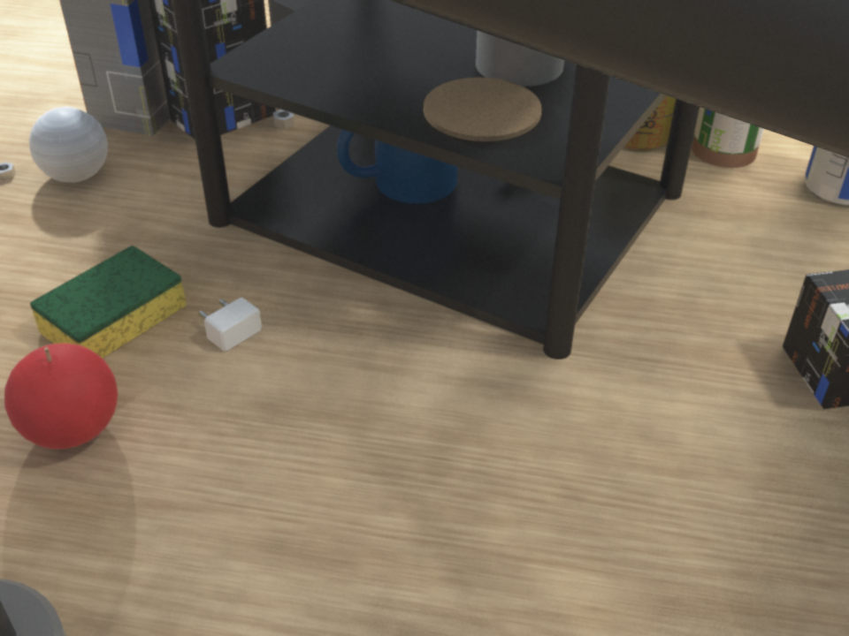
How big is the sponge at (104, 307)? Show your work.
Real size: about 10.3 cm
Opposite edges: (48, 339), (172, 270)
Size in pixels = sqrt((172 - 48)^2 + (339 - 270)^2) = 142 px
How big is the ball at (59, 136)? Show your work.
Real size: about 6.5 cm
Opposite edges: (40, 117), (95, 172)
Size in pixels = sqrt((95 - 40)^2 + (172 - 117)^2) = 78 px
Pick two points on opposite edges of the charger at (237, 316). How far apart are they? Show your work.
Real size: about 4.0 cm
Opposite edges: (207, 334), (255, 307)
Size in pixels = sqrt((255 - 207)^2 + (334 - 307)^2) = 55 px
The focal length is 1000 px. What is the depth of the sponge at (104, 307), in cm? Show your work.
Depth = focal length * real size / size in pixels = 1000 * 10.3 / 142 = 72.5 cm
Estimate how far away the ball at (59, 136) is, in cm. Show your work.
Depth = focal length * real size / size in pixels = 1000 * 6.5 / 78 = 83.3 cm
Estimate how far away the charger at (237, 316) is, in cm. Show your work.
Depth = focal length * real size / size in pixels = 1000 * 4.0 / 55 = 72.7 cm
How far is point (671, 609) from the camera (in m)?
0.583
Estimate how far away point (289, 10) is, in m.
1.076
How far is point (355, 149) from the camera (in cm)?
93.9
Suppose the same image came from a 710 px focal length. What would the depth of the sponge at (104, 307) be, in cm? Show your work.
Depth = focal length * real size / size in pixels = 710 * 10.3 / 142 = 51.5 cm
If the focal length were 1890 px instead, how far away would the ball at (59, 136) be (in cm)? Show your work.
Depth = focal length * real size / size in pixels = 1890 * 6.5 / 78 = 157.5 cm
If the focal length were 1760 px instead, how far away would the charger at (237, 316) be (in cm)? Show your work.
Depth = focal length * real size / size in pixels = 1760 * 4.0 / 55 = 128.0 cm
